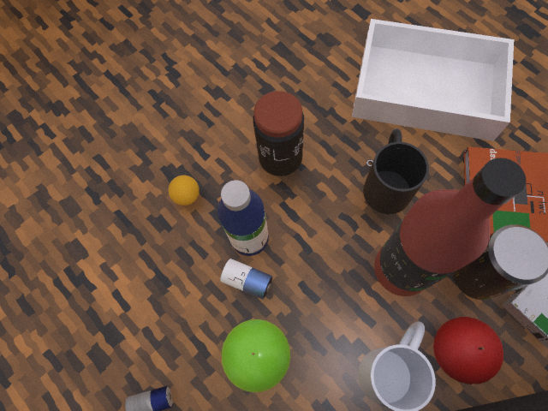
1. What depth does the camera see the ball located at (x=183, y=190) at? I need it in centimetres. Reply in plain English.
I'd say 60 cm.
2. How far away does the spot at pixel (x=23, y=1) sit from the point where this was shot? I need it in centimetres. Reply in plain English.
78 cm, roughly.
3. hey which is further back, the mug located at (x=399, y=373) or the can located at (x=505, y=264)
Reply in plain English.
Farther: the mug
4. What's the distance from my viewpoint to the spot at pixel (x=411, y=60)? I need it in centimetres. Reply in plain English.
Looks like 70 cm.
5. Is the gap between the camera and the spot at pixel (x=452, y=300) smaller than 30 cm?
no
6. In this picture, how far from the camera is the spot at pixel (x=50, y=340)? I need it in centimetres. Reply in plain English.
It's roughly 58 cm from the lens.
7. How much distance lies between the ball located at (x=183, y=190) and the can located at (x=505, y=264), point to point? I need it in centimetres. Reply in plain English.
Looks like 40 cm.
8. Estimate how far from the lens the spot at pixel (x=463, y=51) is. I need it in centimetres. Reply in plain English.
The camera is 68 cm from the spot at pixel (x=463, y=51).
